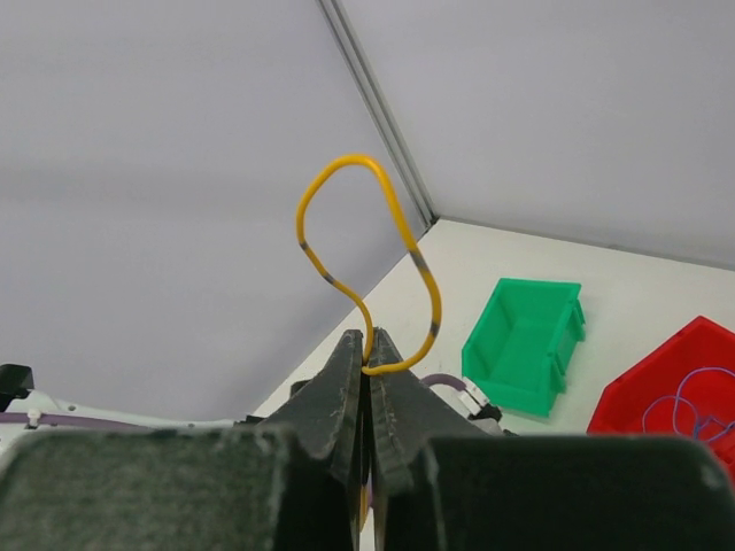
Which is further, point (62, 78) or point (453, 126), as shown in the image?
point (453, 126)

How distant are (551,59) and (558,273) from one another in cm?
32.6

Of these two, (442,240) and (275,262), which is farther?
(442,240)

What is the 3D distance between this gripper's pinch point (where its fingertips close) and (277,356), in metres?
0.836

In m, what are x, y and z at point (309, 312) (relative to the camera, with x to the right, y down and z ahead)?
(-0.115, 0.074, 0.984)

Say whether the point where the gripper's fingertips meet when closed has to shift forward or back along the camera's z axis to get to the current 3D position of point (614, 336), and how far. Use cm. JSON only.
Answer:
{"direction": "forward", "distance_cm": 52.1}

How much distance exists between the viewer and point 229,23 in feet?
2.544

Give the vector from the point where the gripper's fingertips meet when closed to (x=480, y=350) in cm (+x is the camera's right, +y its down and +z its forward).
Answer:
(15.7, 8.5, 53.4)

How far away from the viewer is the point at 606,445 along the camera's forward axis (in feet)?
0.105

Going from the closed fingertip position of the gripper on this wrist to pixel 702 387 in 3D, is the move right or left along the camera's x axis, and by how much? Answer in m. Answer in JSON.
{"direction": "right", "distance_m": 0.388}

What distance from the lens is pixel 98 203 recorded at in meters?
0.714

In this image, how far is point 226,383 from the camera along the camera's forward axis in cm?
90.0

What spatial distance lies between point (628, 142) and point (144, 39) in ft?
2.270

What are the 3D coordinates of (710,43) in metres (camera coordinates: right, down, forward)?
(0.366, -0.249, 0.524)

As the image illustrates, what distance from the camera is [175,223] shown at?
0.788 meters

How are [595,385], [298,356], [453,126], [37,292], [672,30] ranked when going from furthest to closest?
[298,356] → [453,126] → [37,292] → [595,385] → [672,30]

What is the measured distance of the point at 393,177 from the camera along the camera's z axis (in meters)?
1.044

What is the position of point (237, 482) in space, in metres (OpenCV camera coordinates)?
(-0.008, 0.013, 0.031)

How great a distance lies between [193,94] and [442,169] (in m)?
0.472

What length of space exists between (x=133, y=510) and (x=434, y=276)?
0.921 m

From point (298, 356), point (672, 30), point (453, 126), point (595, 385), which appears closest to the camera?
point (672, 30)

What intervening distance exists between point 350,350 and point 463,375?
579mm

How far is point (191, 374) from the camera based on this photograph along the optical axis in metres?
0.855

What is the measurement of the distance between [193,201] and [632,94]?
2.125ft

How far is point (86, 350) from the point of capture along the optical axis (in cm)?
74.3

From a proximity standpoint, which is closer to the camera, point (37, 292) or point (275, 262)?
point (37, 292)

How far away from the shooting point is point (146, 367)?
0.805 m
